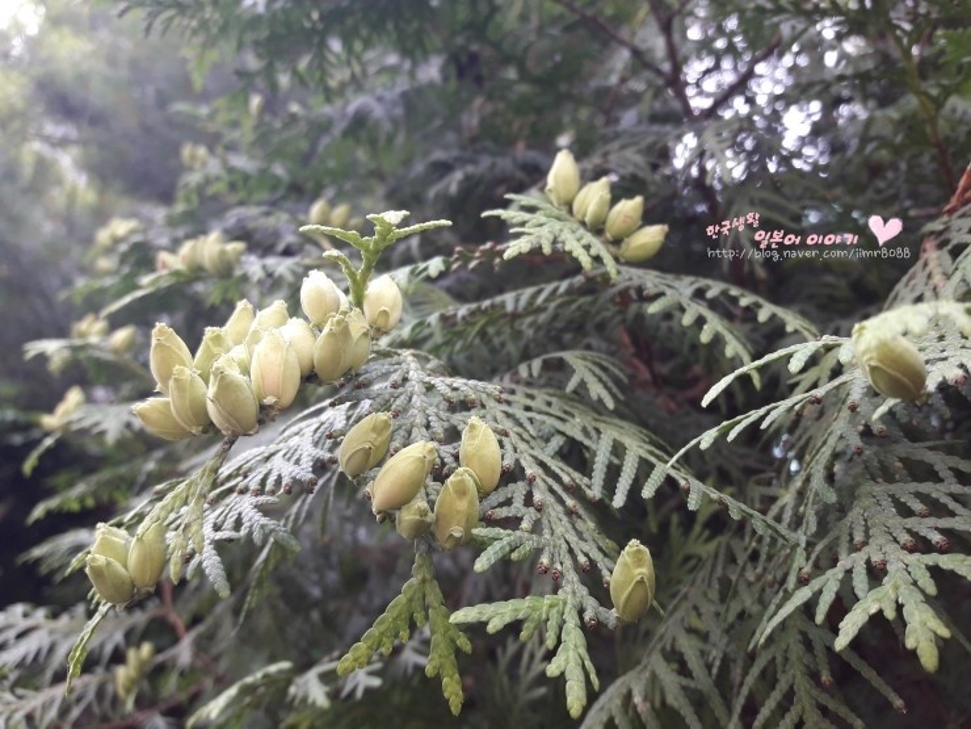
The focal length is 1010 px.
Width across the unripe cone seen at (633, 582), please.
0.6cm
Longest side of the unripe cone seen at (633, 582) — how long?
1.1cm
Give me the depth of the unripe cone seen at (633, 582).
14.2cm
